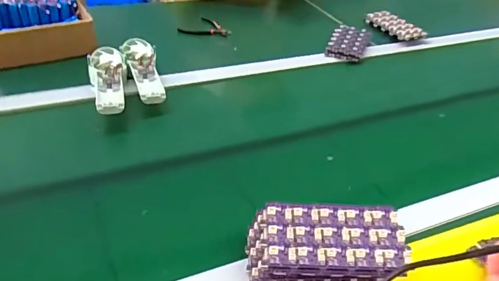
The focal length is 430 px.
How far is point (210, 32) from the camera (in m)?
0.977
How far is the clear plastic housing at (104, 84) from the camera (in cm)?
71.4
